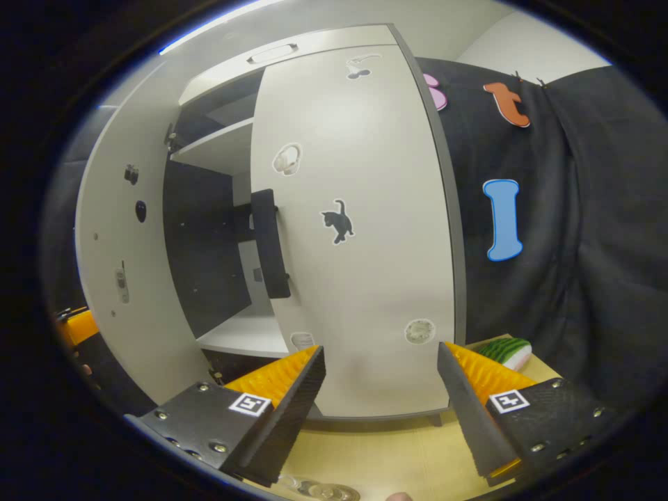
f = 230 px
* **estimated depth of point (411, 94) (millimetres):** 228
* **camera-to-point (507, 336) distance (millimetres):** 594
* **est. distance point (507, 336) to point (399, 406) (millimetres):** 621
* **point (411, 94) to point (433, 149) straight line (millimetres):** 110
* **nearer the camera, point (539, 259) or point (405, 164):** point (405, 164)
